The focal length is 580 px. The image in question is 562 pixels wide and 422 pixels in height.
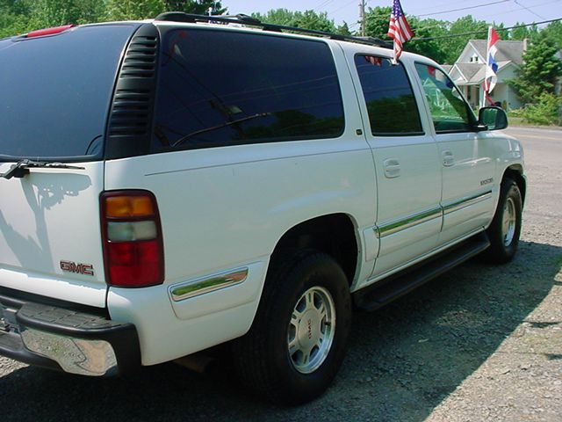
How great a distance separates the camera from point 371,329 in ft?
14.6

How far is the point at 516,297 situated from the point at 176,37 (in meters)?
3.85

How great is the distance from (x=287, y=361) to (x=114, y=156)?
1435mm

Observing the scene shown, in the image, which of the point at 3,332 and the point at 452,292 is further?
the point at 452,292

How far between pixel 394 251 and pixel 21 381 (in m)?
2.56

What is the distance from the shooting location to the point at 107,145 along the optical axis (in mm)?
2451

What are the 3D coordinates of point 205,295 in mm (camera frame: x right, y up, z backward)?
(-345, -389, -2660)

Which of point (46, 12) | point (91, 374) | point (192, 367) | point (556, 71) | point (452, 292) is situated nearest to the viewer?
point (91, 374)

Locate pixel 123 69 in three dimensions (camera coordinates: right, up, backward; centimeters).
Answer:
(-69, 62, -255)

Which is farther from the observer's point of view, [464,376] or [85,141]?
[464,376]

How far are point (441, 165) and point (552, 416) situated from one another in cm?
194

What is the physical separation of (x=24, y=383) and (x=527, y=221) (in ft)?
22.8

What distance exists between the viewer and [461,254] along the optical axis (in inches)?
202

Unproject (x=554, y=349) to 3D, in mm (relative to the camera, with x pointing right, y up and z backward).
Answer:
(1910, -966, -4043)

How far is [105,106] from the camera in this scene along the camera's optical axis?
8.29ft

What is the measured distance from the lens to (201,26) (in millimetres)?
2867

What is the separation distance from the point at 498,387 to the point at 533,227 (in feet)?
16.0

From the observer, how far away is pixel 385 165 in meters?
3.78

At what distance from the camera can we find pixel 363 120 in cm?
377

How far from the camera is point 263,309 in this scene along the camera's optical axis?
9.80ft

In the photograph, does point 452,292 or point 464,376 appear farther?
point 452,292

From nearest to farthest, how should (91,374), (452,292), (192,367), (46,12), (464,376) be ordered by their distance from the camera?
(91,374) → (192,367) → (464,376) → (452,292) → (46,12)

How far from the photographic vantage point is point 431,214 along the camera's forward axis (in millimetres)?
4332
